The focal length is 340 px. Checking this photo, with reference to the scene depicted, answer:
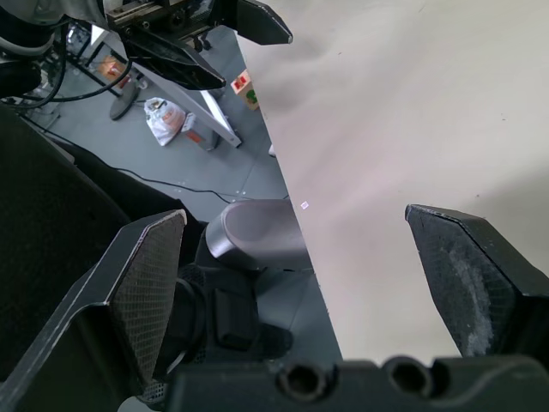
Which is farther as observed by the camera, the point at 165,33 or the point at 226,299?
the point at 226,299

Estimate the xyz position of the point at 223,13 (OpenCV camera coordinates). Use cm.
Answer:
(-3.7, -14.8, 25.2)

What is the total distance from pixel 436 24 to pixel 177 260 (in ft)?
0.73

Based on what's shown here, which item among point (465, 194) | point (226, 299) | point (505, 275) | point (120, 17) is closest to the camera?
point (505, 275)

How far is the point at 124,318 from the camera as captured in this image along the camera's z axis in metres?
0.06

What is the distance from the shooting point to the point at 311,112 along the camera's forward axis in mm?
249

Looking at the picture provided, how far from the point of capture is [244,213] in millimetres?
414

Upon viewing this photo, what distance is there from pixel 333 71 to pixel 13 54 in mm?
277

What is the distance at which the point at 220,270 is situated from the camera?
0.38 metres

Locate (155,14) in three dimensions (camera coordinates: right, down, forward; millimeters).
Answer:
(-81, -134, 229)

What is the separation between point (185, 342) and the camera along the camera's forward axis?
0.29 meters

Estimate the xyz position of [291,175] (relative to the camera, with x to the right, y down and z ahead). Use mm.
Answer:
(13, -22, 234)

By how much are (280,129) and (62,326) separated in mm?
227

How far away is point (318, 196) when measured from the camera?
0.694 feet

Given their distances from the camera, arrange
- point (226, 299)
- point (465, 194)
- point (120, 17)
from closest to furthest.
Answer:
point (465, 194) < point (120, 17) < point (226, 299)

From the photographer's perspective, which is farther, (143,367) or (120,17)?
(120,17)

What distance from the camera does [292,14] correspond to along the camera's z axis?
0.33m

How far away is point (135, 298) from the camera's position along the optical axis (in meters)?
0.07

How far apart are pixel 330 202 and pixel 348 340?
0.08 metres

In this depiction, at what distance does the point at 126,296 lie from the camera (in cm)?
6.5

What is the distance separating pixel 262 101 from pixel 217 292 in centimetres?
19.4

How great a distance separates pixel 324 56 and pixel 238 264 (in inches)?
9.69

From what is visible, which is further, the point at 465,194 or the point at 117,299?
the point at 465,194
